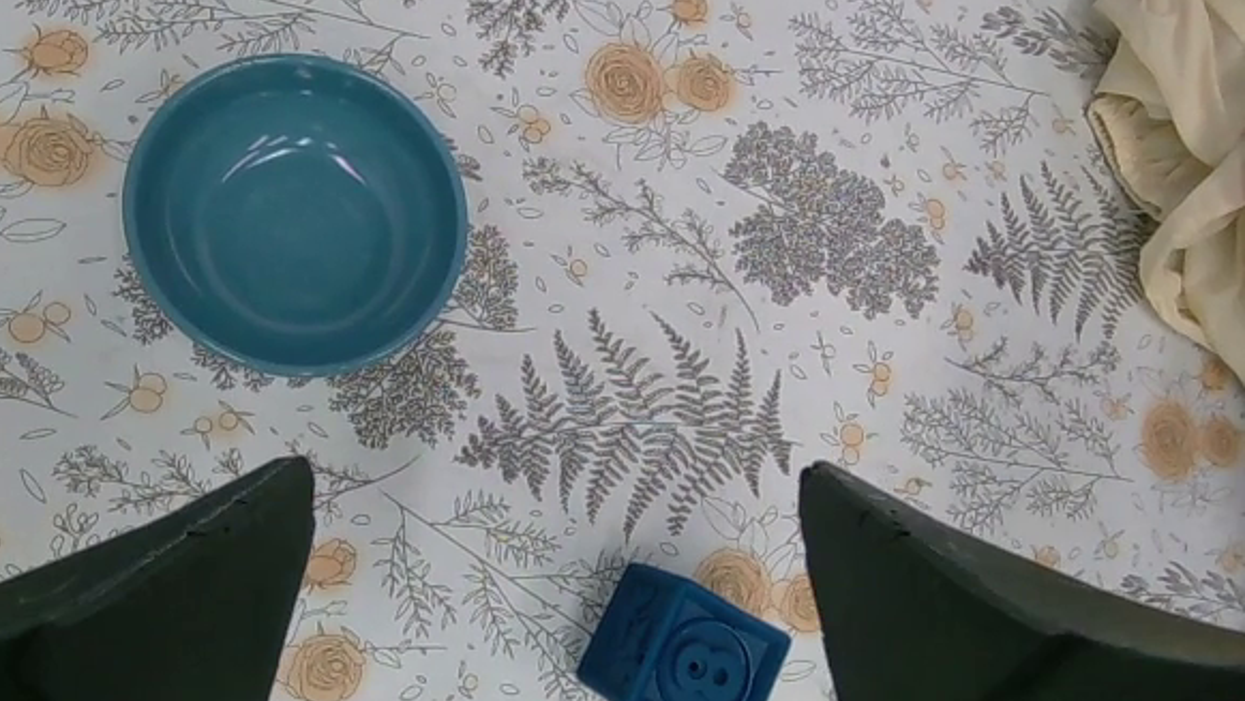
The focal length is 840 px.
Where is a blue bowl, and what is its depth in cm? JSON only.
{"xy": [294, 213], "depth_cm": 32.4}
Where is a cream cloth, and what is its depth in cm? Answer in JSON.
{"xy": [1166, 112], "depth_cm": 45.0}
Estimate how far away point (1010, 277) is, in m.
0.443
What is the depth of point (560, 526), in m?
0.351
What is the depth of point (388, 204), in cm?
33.3
